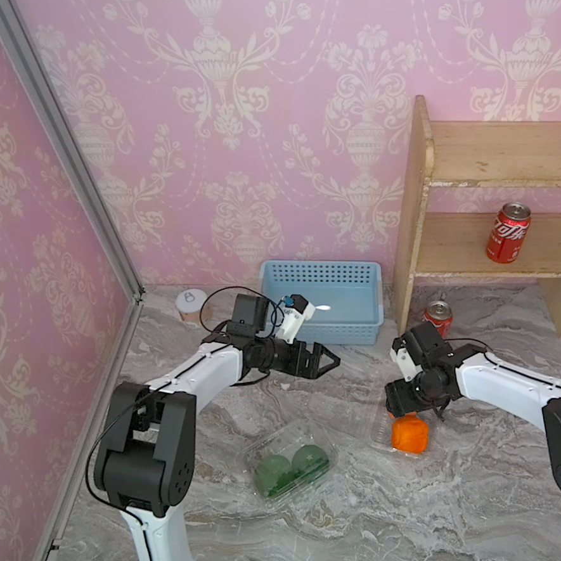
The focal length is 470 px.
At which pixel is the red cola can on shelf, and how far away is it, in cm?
(504, 246), 94.9 cm
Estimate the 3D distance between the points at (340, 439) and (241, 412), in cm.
21.8
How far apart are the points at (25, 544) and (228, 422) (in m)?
0.41
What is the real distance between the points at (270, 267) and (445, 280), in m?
0.47
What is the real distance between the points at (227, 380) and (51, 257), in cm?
50.9
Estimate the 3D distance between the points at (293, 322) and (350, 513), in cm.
36.8
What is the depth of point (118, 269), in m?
1.17
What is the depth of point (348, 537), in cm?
84.3
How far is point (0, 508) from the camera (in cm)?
78.4
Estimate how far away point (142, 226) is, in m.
1.12
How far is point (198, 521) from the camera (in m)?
0.86
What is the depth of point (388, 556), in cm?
82.3
